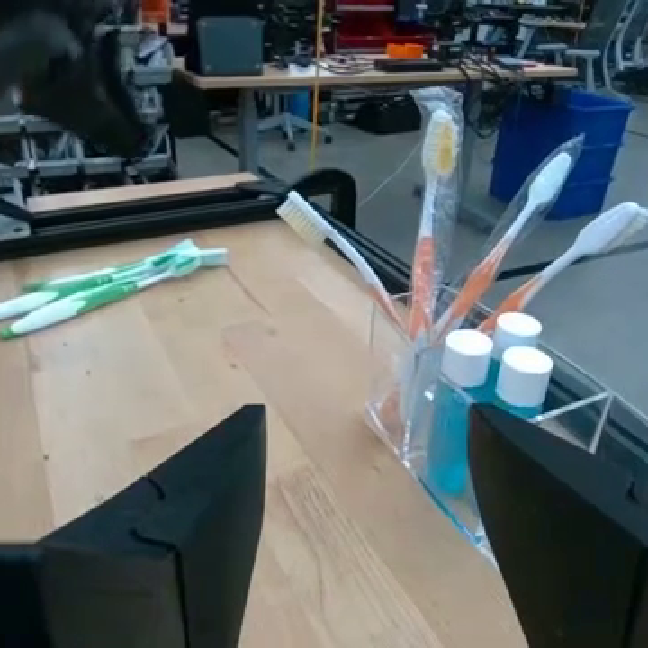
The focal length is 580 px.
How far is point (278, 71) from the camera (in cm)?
225.3
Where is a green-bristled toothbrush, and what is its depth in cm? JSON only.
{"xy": [81, 303], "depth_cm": 48.3}
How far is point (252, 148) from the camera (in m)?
2.55
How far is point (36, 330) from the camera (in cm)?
45.9
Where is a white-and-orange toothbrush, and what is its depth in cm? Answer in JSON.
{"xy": [441, 137], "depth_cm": 29.6}
